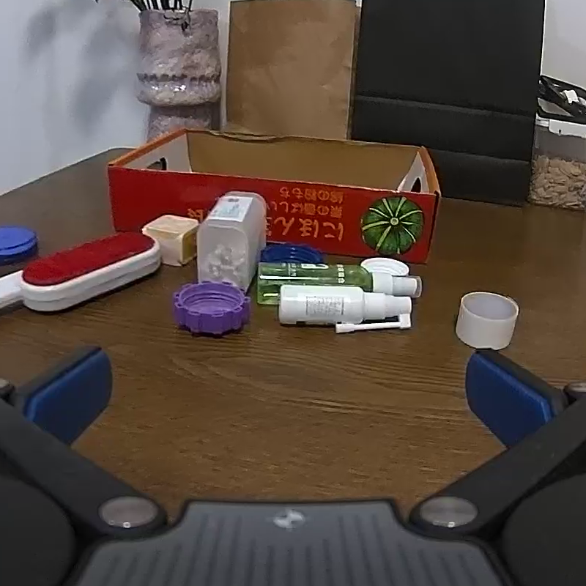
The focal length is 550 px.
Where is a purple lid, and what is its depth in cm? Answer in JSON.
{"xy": [206, 308], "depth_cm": 37.9}
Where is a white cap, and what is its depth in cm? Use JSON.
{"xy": [486, 321], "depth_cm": 36.4}
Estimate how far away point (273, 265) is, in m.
0.419
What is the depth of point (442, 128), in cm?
71.5
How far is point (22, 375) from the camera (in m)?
0.313
